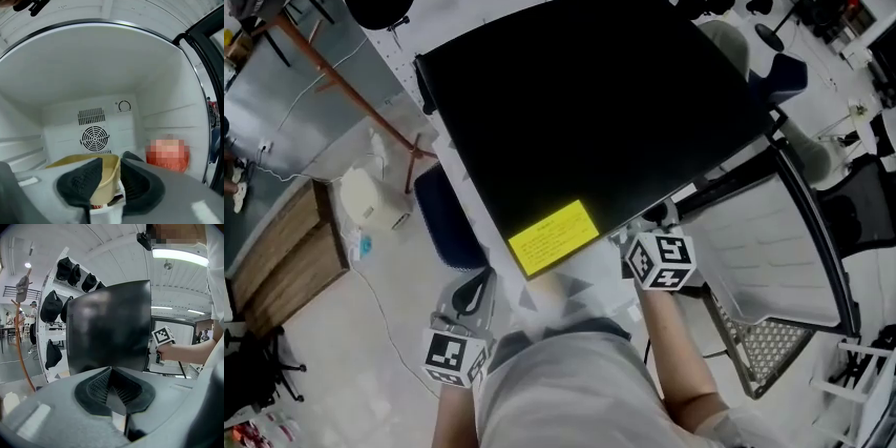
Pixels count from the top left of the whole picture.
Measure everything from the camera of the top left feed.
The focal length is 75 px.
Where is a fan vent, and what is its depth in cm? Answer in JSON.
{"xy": [93, 137], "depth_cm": 23.8}
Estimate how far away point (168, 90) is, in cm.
13.6
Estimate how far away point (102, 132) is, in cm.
24.6
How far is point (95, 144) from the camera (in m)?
0.24
